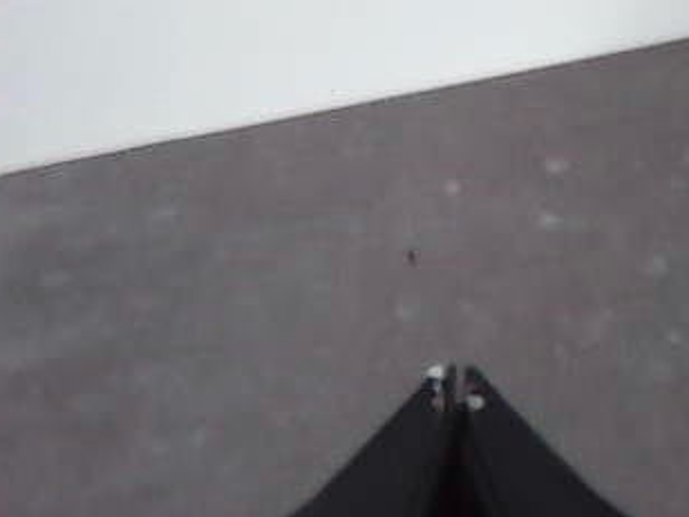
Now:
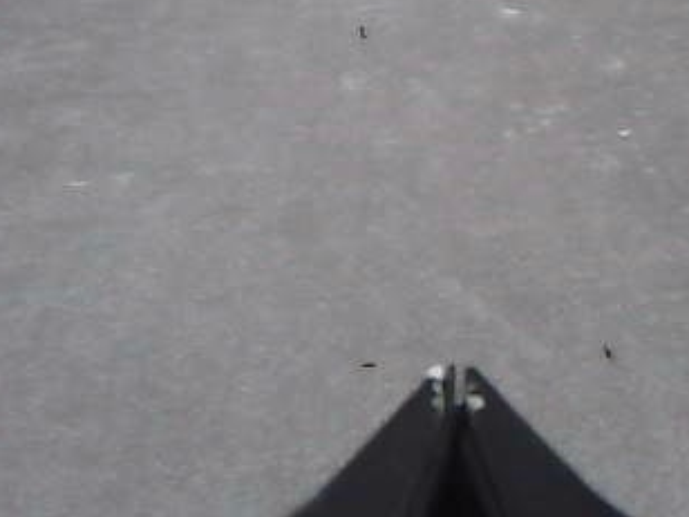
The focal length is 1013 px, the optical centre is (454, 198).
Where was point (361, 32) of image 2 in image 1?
[410, 257]
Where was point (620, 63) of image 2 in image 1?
[661, 263]
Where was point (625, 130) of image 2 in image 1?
[673, 335]
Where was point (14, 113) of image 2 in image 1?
[94, 378]
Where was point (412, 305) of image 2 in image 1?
out of view
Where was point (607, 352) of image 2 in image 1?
out of view
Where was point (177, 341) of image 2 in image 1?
out of view
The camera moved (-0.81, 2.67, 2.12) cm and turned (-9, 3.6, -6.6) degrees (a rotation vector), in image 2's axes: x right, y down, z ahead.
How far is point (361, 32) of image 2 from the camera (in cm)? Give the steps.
Match in image 1: (410, 257)
Lens distortion: small
Corrected for the turn = (410, 257) rotated by (9, -3.6, 6.6) degrees = (348, 88)
Shift in y = 88 − 32 = 56 px
Pixels from centre = 88 − 198 = -110 px
Depth = (focal length × move down − pixels from centre × move ahead) ÷ shift = (1013 × 2.67 − (-110) × 2.12) ÷ 56 = (2704.71 − (-233.2)) ÷ 56 = 2937.91 ÷ 56 = 52.5 cm
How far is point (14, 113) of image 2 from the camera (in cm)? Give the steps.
Match in image 1: (94, 378)
Lens distortion: small
Corrected for the turn = (94, 378) rotated by (9, -3.6, 6.6) degrees = (16, 173)
Shift in y = 173 − 113 = 60 px
Pixels from centre = 173 − 198 = -25 px
Depth = (focal length × move down − pixels from centre × move ahead) ÷ shift = (1013 × 2.67 − (-25) × 2.12) ÷ 60 = (2704.71 − (-53)) ÷ 60 = 2757.71 ÷ 60 = 46.0 cm
